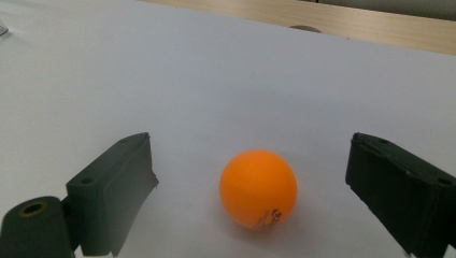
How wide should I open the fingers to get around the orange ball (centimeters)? About 3.7 centimetres
